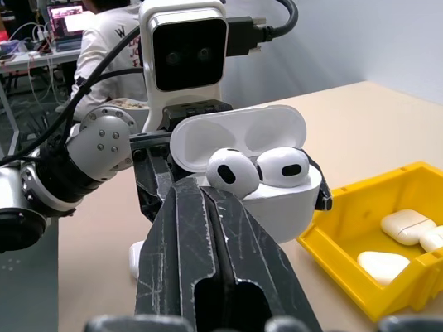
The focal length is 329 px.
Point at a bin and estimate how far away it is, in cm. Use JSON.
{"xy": [379, 288], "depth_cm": 26.8}
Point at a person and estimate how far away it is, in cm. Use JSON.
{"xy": [101, 40], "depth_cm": 95.4}
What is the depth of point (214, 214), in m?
0.077
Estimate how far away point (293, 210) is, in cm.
11.7
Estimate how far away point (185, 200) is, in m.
0.080
